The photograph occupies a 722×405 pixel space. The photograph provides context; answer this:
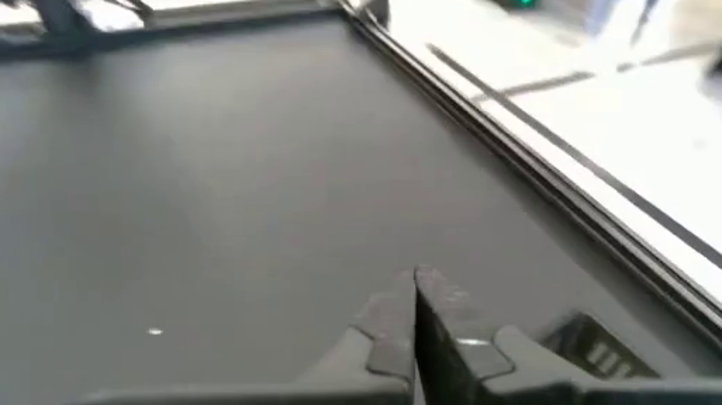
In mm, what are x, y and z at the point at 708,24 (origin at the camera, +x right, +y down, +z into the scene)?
(2370, -1212, 3102)

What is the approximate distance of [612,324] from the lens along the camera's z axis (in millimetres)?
294

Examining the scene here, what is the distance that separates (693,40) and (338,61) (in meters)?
3.269

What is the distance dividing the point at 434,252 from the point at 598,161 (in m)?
1.840

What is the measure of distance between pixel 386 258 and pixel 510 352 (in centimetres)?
26.5

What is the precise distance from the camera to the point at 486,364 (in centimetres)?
6.5

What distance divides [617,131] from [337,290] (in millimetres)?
2163

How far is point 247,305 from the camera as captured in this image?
0.297 m

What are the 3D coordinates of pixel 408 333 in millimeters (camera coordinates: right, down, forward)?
(8, 22, 75)

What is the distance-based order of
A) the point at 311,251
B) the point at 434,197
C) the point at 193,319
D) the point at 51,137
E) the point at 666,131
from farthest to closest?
1. the point at 666,131
2. the point at 51,137
3. the point at 434,197
4. the point at 311,251
5. the point at 193,319

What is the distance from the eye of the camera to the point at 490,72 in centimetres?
244.1

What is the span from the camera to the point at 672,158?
6.370 ft

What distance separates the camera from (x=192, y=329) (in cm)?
28.3

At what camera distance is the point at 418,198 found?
38.3 cm

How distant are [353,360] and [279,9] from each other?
0.669 meters

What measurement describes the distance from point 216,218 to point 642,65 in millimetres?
2939

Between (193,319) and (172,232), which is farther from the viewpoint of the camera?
(172,232)

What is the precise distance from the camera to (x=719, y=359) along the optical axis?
276 millimetres

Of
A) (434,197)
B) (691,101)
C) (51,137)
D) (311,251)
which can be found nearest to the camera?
(311,251)

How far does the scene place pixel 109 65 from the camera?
0.544 metres

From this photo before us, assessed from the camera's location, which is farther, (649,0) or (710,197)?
(649,0)

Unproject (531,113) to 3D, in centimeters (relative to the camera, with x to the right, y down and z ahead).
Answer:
(80.3, -42.0, 215.8)

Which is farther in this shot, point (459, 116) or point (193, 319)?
point (459, 116)
